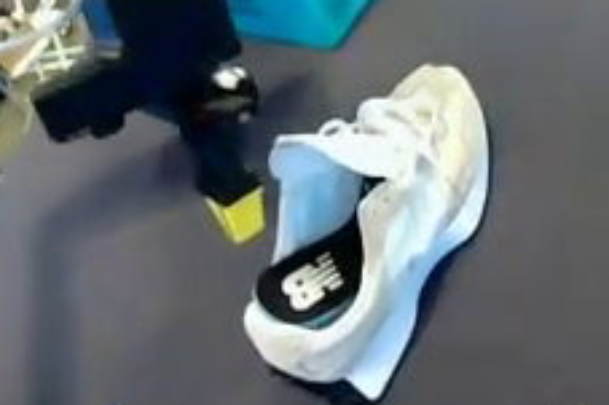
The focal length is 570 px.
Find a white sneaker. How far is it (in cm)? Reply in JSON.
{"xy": [382, 194], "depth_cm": 37.4}
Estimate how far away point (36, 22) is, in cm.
202.3
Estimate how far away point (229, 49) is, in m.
0.290
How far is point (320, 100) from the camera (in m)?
0.592
